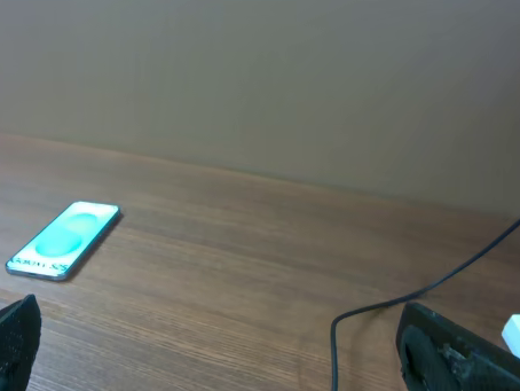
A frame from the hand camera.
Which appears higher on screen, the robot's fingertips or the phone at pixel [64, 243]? the phone at pixel [64, 243]
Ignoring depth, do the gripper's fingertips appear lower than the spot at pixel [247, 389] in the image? no
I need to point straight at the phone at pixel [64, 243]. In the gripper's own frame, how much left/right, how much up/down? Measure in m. left 0.175, down 0.161
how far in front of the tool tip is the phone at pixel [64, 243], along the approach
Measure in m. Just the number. 0.274
